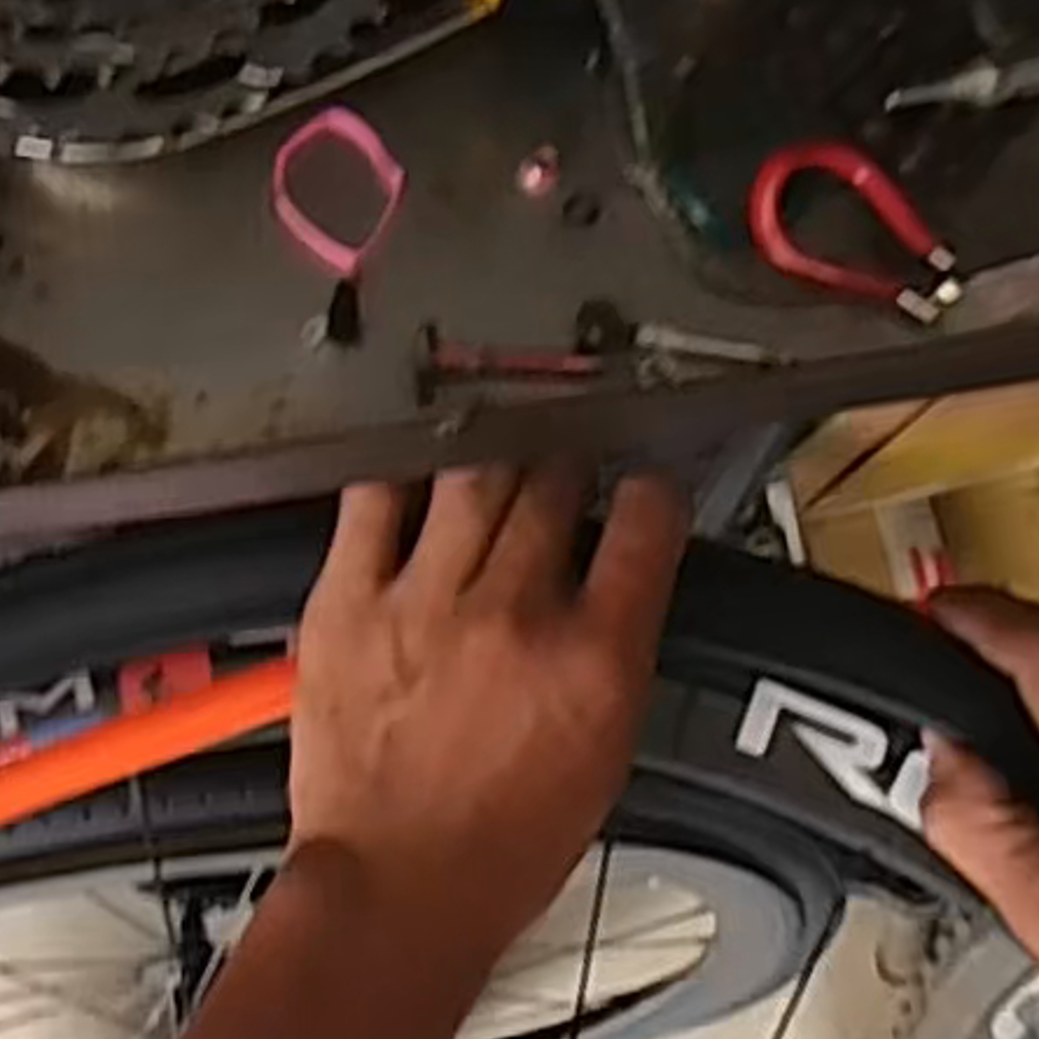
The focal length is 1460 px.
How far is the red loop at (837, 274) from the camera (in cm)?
35.2
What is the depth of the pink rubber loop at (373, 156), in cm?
37.0
